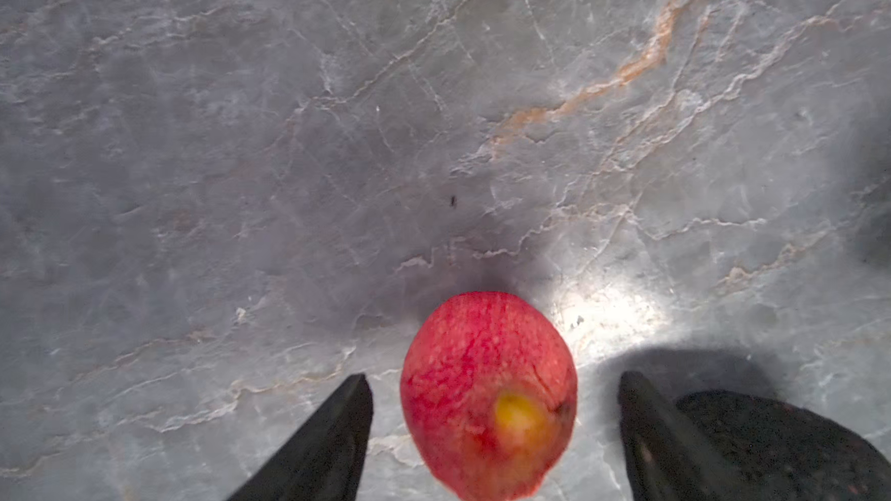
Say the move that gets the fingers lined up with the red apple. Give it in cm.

right: 0.2, down: 0.3

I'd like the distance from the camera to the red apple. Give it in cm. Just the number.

9.5

